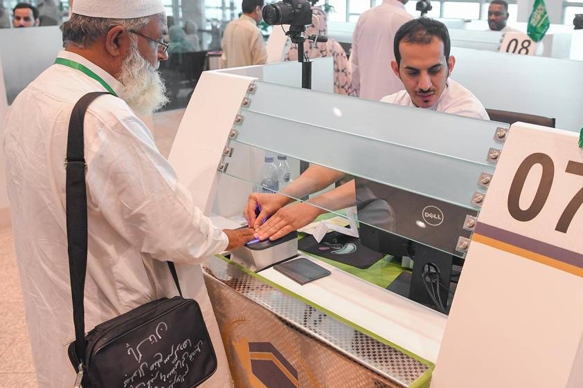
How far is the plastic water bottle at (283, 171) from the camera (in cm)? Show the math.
Opposite edges: (281, 155), (285, 187)
True span ~ 11.1 cm
Apparent span = sqrt((285 - 281)**2 + (187 - 155)**2) = 32 px
Focal length ~ 560 px
Depth = focal length * true span / apparent span = 560 * 11.1 / 32 = 194.2 cm
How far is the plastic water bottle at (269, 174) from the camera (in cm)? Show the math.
Opposite edges: (271, 155), (269, 193)
True span ~ 12.9 cm
Apparent span = sqrt((271 - 269)**2 + (193 - 155)**2) = 38 px
Depth = focal length * true span / apparent span = 560 * 12.9 / 38 = 190.1 cm
